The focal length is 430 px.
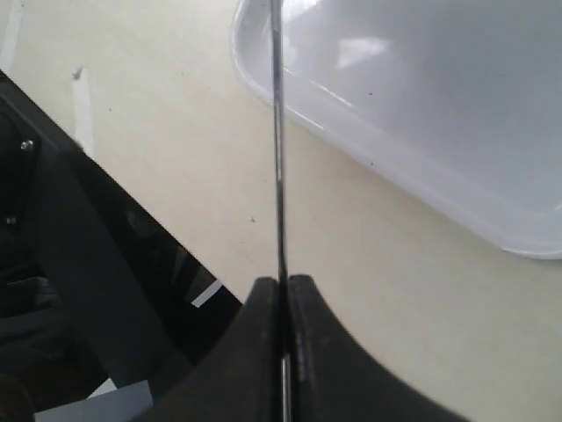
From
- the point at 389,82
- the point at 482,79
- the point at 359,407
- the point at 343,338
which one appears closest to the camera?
the point at 359,407

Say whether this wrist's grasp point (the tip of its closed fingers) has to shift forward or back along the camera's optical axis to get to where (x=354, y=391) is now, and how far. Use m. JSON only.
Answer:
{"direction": "back", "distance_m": 0.055}

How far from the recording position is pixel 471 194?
0.18 meters

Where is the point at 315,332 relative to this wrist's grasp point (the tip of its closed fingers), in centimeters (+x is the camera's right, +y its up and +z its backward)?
(0.6, 0.6, 3.5)

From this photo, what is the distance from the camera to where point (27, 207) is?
35.8 centimetres

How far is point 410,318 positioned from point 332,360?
0.479 feet

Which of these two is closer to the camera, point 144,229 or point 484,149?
point 484,149

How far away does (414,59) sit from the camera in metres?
0.19

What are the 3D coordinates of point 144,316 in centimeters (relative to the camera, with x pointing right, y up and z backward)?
(-12.1, -11.0, -39.0)

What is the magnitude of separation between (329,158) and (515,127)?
0.277 feet

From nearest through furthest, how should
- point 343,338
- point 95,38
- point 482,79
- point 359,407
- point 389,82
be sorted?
point 359,407, point 343,338, point 482,79, point 389,82, point 95,38

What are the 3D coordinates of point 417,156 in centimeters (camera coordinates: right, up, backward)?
(6.2, 1.7, -19.6)

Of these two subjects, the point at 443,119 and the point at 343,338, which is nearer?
the point at 343,338

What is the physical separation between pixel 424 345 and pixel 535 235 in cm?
7.2

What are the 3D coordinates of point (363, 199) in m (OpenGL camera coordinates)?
(0.042, -0.003, -0.215)

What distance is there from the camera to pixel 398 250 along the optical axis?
20.8 cm

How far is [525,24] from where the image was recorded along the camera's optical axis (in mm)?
170

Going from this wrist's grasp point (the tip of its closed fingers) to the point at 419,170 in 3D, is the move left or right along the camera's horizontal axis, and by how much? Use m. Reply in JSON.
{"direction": "right", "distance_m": 0.061}

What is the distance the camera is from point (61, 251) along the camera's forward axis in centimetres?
36.8

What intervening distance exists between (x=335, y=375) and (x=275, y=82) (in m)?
0.19

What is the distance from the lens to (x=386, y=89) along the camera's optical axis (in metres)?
0.20

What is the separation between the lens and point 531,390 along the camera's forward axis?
18.2cm

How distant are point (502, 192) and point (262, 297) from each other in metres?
0.13

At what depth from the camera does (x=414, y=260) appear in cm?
20.4

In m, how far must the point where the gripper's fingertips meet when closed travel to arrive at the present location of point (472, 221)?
0.10

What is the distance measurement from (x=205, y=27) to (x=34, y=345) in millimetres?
742

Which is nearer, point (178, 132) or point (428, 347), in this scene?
point (428, 347)
